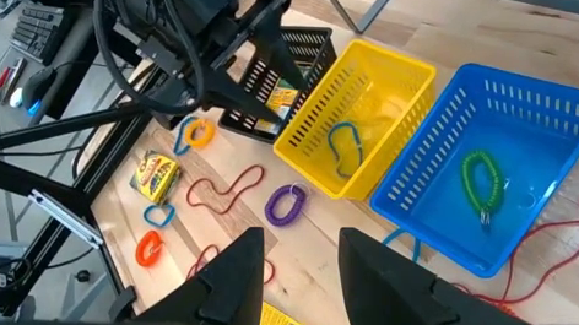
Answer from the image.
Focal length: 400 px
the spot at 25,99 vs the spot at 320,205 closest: The spot at 320,205.
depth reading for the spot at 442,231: 36.6 centimeters.
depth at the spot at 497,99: 36.3 centimeters.
